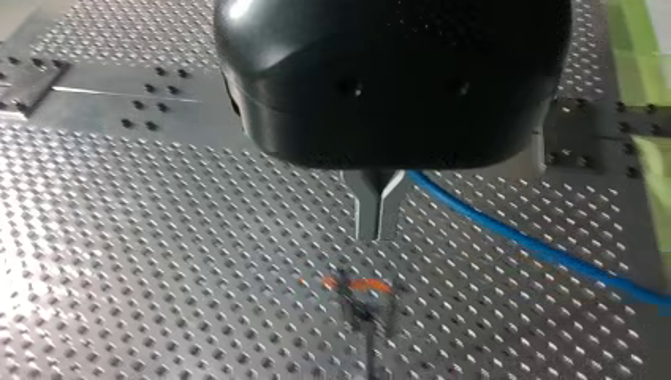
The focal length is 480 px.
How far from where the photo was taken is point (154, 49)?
62.5 centimetres

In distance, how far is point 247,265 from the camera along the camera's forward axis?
16.81 inches

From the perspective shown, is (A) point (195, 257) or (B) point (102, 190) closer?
(A) point (195, 257)

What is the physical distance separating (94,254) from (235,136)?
181 mm

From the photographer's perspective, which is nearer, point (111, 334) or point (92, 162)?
point (111, 334)

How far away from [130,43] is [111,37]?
0.114ft

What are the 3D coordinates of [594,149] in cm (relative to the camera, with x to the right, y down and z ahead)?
(24.9, -5.4, 47.4)

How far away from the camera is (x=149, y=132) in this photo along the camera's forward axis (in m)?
0.53

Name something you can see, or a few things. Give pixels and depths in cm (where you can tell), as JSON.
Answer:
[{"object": "orange-tabbed fork clip", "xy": [360, 285], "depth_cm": 40.7}, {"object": "cable", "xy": [545, 252]}]

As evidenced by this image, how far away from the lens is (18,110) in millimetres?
563

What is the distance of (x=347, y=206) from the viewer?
45.6 cm

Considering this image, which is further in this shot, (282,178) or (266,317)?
(282,178)

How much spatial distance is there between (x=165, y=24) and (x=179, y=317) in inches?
17.28

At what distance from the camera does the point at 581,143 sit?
1.568 feet

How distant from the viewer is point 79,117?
556mm

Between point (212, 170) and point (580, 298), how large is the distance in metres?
0.36

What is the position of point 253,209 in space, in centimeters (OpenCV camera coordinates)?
(-8.4, 0.5, 46.3)

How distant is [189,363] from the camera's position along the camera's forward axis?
1.239 ft
